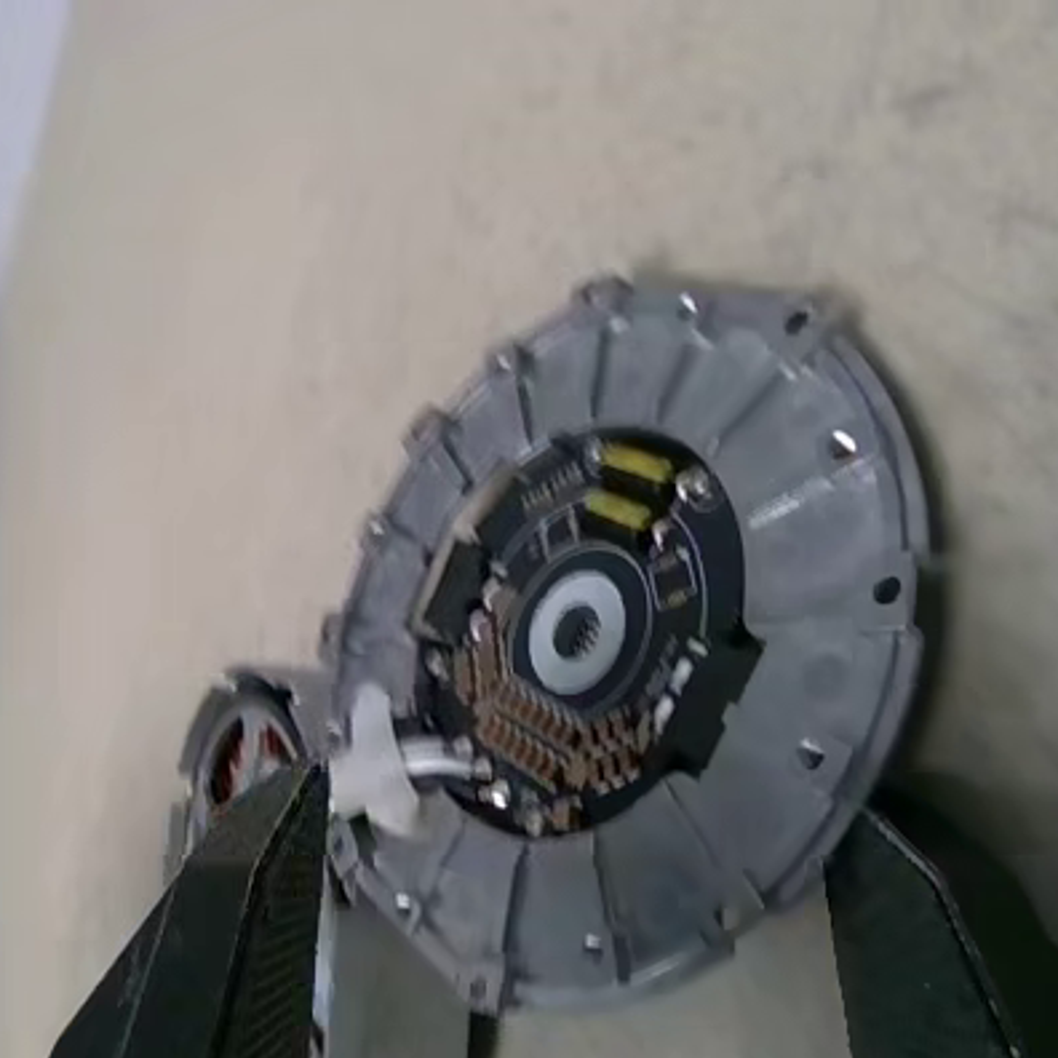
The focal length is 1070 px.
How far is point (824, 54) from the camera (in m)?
0.119
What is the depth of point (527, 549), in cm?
13.5
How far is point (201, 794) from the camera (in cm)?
18.5
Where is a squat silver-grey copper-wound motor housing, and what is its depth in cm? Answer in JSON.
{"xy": [637, 589], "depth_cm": 11.5}
